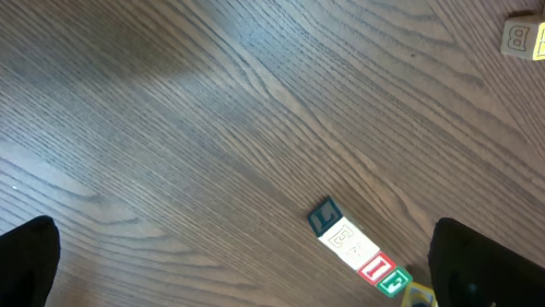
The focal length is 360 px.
lateral/vertical alignment correction for the green block at (399, 279)
Tell me briefly. -> Translate 153 millimeters right and 221 millimeters down.
How far to go forward till I'm level with the green block at (399, 279)? Tell me briefly. -> 163 millimeters ahead.
